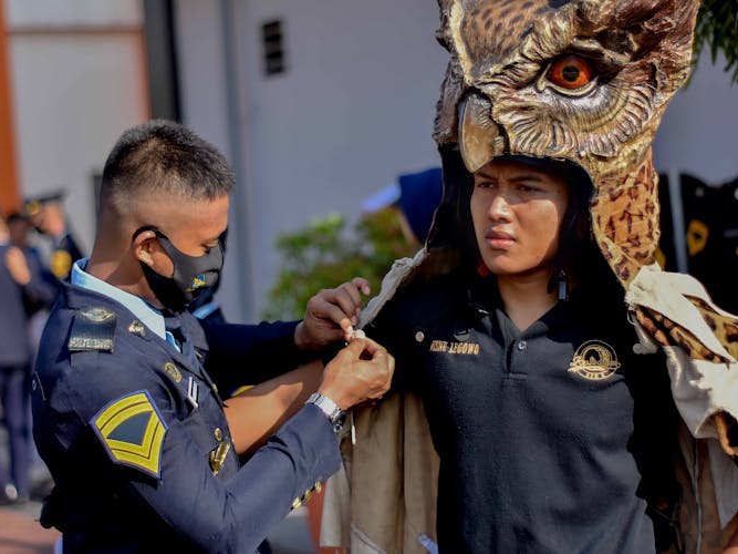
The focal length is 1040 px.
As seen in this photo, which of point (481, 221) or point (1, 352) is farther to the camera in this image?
point (1, 352)

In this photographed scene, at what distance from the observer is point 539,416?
2399mm

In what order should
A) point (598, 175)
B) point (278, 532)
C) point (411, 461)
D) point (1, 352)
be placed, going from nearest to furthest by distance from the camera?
point (598, 175) < point (411, 461) < point (278, 532) < point (1, 352)

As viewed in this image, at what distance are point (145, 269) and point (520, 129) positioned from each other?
93cm

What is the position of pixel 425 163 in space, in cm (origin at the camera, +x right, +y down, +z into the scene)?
(47, -95, 868)

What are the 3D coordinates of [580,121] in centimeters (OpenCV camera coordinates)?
(47, -34, 230)

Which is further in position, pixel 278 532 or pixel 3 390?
pixel 3 390

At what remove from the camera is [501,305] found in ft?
8.32

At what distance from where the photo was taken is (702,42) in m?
3.78

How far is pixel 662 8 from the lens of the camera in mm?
2231

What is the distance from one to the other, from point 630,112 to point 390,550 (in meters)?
1.28

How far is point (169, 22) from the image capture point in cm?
1108

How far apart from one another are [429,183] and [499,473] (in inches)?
72.5

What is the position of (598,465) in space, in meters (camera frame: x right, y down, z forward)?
(0.52, 0.43, 2.36)

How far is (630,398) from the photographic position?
2.39 meters

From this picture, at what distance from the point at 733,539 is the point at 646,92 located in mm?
1032

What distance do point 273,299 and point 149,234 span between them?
5.90 meters

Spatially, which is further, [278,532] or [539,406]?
[278,532]

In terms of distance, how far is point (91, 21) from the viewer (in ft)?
44.7

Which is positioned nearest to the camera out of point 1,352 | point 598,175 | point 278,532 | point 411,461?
point 598,175

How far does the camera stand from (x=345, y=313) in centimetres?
272

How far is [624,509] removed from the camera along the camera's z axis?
2377 mm

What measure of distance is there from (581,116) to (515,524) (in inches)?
36.8
